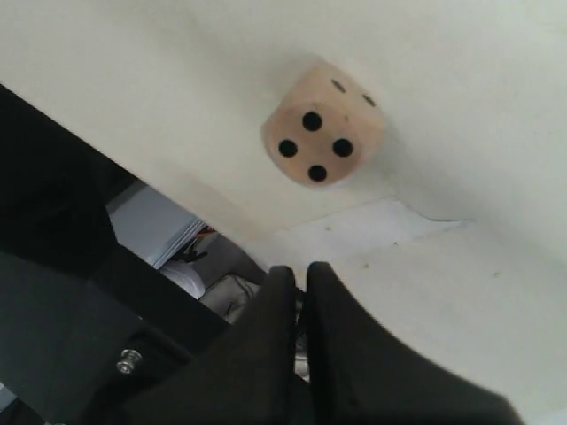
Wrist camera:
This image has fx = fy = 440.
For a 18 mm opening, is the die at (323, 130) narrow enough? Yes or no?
No
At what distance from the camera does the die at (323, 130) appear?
13.0 cm
